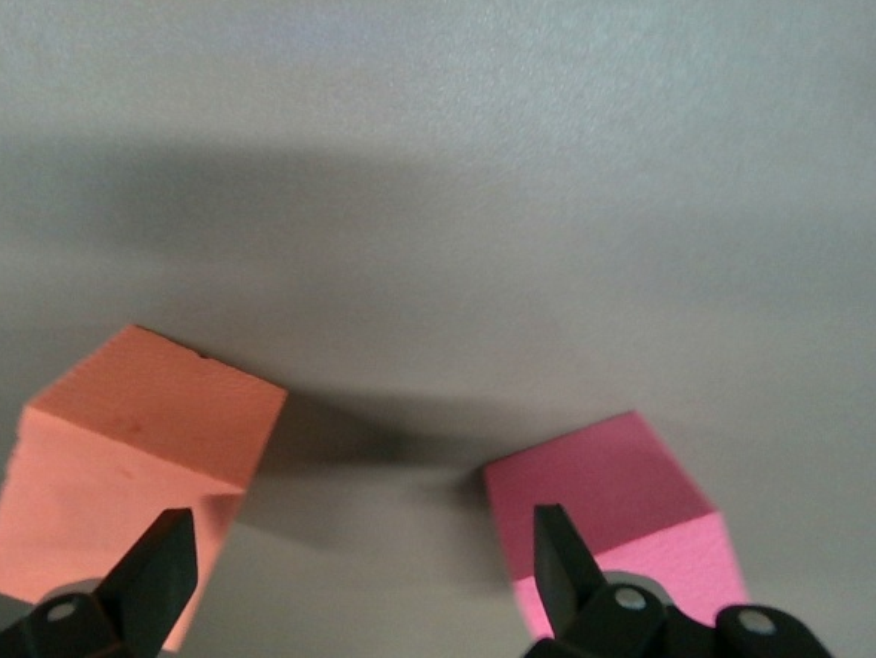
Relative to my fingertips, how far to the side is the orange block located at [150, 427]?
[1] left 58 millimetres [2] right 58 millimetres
[1] left 58 millimetres
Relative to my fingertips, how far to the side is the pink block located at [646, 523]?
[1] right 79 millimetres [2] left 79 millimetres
[1] right 79 millimetres
